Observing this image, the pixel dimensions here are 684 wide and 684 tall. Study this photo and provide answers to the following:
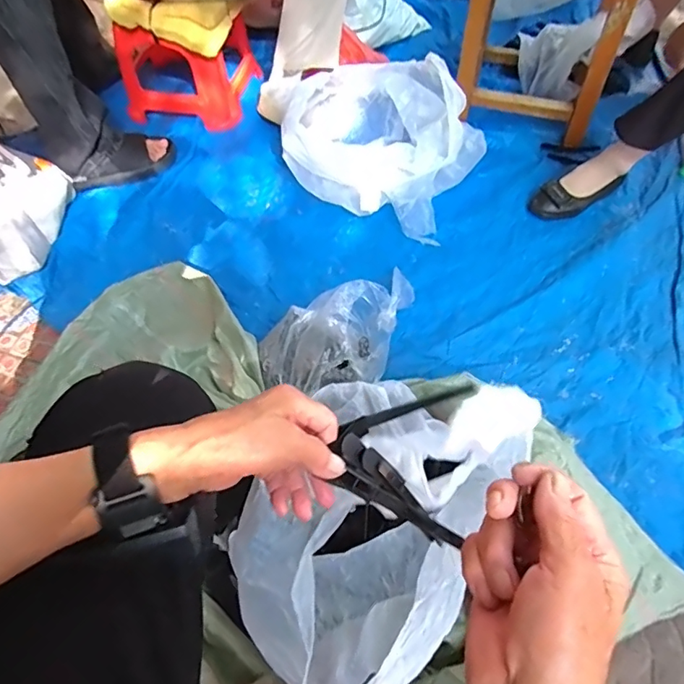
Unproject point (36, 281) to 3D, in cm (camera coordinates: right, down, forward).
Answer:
(-61.9, -12.2, 101.7)

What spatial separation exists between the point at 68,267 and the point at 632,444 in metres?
1.102

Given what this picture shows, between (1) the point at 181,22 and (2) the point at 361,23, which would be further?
(2) the point at 361,23

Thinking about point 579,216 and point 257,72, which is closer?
point 579,216

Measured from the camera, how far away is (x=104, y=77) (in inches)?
54.06

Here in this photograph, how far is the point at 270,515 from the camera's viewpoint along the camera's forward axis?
574mm

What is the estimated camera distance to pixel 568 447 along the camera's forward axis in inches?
28.79

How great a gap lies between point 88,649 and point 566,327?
865mm

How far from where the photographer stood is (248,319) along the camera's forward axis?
3.124 ft

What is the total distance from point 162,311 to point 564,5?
4.477 ft

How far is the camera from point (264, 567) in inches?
21.34

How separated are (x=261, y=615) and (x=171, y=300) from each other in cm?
61.9

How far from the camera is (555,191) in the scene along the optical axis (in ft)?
3.443

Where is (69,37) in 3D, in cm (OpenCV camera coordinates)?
(-65.7, -73.2, 120.9)

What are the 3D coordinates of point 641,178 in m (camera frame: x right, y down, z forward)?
(0.663, -0.363, 1.112)

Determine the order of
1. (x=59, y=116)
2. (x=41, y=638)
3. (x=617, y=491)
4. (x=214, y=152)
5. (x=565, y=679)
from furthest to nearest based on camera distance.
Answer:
1. (x=214, y=152)
2. (x=59, y=116)
3. (x=617, y=491)
4. (x=41, y=638)
5. (x=565, y=679)

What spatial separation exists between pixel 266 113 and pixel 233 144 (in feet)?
0.368

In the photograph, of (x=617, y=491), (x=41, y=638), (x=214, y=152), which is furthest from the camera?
(x=214, y=152)

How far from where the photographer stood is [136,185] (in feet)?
3.810

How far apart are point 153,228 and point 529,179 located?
2.789 ft

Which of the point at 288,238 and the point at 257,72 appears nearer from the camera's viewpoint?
the point at 288,238

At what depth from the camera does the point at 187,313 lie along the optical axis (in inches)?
37.43

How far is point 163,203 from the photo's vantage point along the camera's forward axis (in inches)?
44.12
